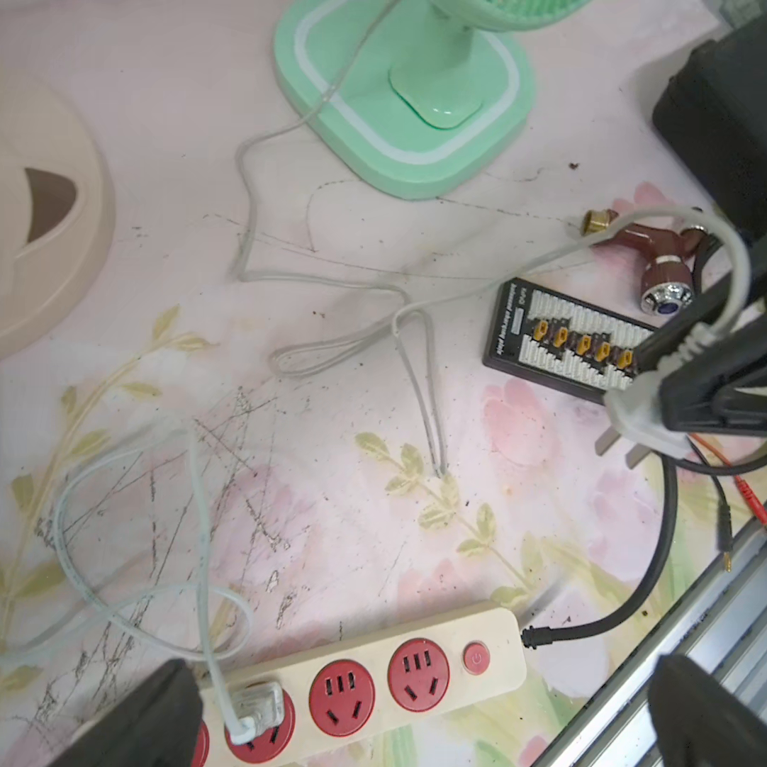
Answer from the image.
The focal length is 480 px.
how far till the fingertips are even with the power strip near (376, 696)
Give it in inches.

4.5 in

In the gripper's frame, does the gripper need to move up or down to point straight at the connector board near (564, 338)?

Down

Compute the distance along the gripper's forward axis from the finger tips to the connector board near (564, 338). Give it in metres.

0.285 m

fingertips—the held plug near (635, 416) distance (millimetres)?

95 mm

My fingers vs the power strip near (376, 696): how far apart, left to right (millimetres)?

Left by 28 mm

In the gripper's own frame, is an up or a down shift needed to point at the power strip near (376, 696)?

Down

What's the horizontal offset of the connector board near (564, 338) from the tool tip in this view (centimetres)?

Right by 10.5 cm

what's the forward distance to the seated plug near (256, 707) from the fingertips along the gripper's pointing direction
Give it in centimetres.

9.3 cm

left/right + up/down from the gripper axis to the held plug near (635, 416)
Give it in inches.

Right by 2.5 in, up by 0.9 in

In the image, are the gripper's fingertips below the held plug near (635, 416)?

Yes

